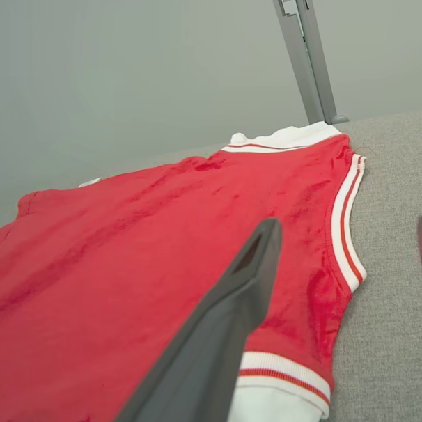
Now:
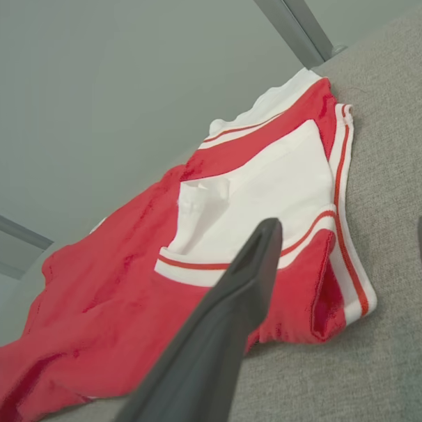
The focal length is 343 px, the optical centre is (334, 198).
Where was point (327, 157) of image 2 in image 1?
[339, 185]
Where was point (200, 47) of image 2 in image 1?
[227, 72]
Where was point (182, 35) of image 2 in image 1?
[217, 57]
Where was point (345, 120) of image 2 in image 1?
[358, 166]
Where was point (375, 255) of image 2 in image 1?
[365, 252]
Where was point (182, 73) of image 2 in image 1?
[202, 86]
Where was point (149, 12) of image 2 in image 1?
[198, 29]
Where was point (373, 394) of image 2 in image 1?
[350, 330]
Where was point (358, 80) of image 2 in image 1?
[369, 144]
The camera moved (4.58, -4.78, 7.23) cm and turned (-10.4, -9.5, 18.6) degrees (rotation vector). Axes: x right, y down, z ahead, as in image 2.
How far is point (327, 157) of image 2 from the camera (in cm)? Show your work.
Same point in image 1: (339, 185)
Lens distortion: small
With the camera's turn undone = (339, 185) rotated by (10.4, 9.5, -18.6) degrees = (382, 111)
Parallax in x = 382 − 327 = 55 px
Pixels from centre = 382 − 334 = 48 px
Depth = (focal length × move right − pixels from centre × move ahead) ÷ parallax = (343 × 4.58 − 48 × 7.23) ÷ 55 = (1570.94 − 347.04) ÷ 55 = 1223.9 ÷ 55 = 22.3 cm
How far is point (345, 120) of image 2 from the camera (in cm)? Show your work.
Same point in image 1: (358, 166)
Lens distortion: small
With the camera's turn undone = (358, 166) rotated by (10.4, 9.5, -18.6) degrees = (395, 85)
Parallax in x = 395 − 345 = 50 px
Pixels from centre = 395 − 334 = 61 px
Depth = (focal length × move right − pixels from centre × move ahead) ÷ parallax = (343 × 4.58 − 61 × 7.23) ÷ 50 = (1570.94 − 441.03) ÷ 50 = 1129.91 ÷ 50 = 22.6 cm
